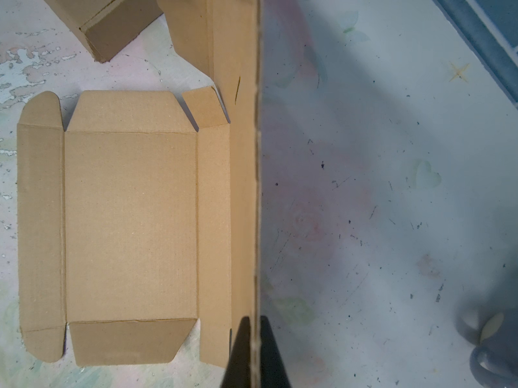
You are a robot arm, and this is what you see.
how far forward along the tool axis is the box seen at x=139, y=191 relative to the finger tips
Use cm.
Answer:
15.1 centimeters
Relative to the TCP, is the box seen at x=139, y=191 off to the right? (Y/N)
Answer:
N
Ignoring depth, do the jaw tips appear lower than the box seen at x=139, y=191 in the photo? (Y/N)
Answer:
Y
